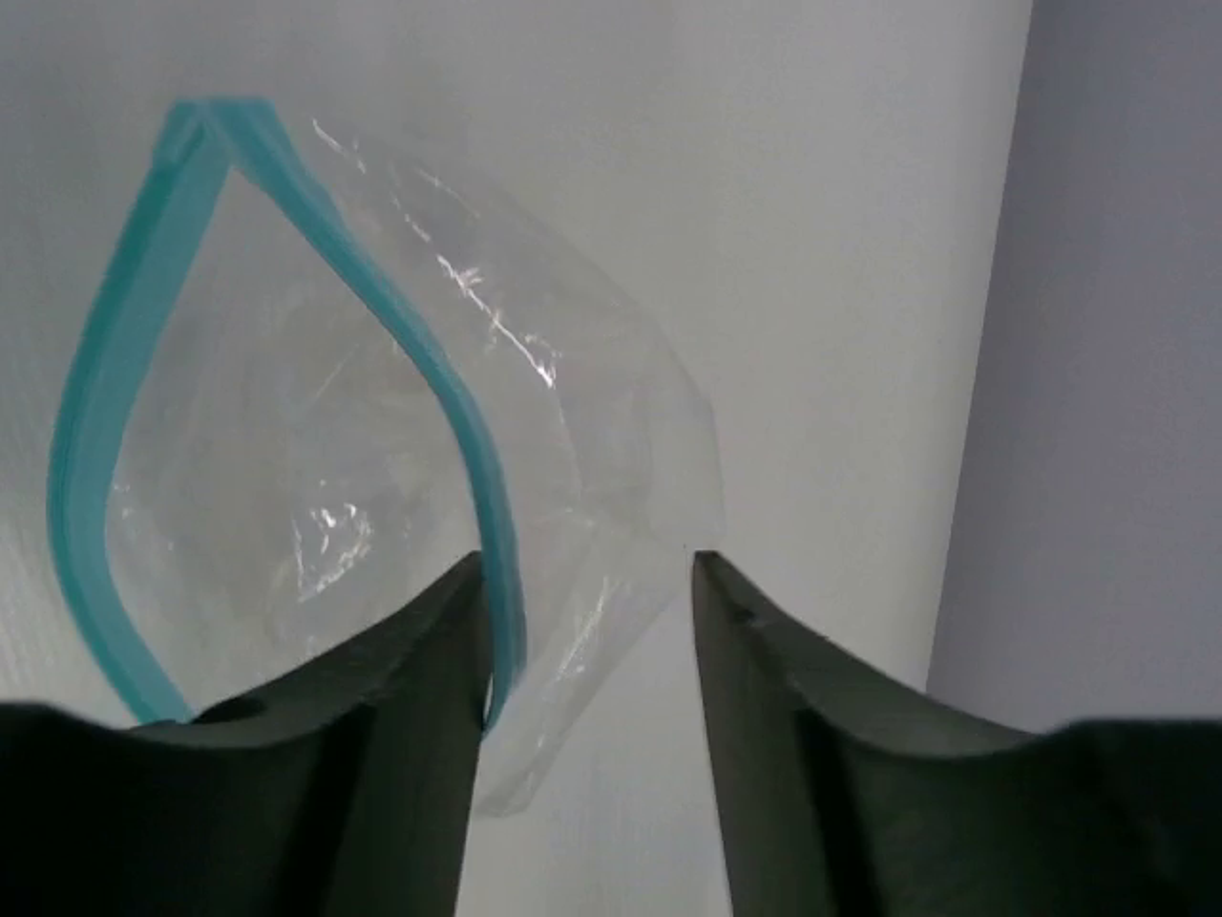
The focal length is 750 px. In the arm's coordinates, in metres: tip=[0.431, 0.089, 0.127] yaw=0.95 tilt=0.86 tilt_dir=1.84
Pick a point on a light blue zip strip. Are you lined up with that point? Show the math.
Light blue zip strip: at (210, 134)
Where the gripper would land if lowered straight down: (405, 467)
Offset right in the image ≈ -0.045 m
Offset up in the image ≈ 0.088 m
Image right, in the arm's axes = (cos(yaw), sin(yaw)) = (cos(0.95), sin(0.95)) = (0.582, 0.813)
Image up, in the arm's axes = (-sin(yaw), cos(yaw)) = (-0.813, 0.582)
Move = offset right · image right + offset up · image up = -0.045 · (0.582, 0.813) + 0.088 · (-0.813, 0.582) = (-0.098, 0.015) m
Target = tip + move = (0.431, 0.089) + (-0.098, 0.015) = (0.333, 0.104) m
Distance to move = √((-0.098)² + 0.015²) = 0.099 m
Lined up (within 0.02 m)? 0.099 ≥ 0.02, so no
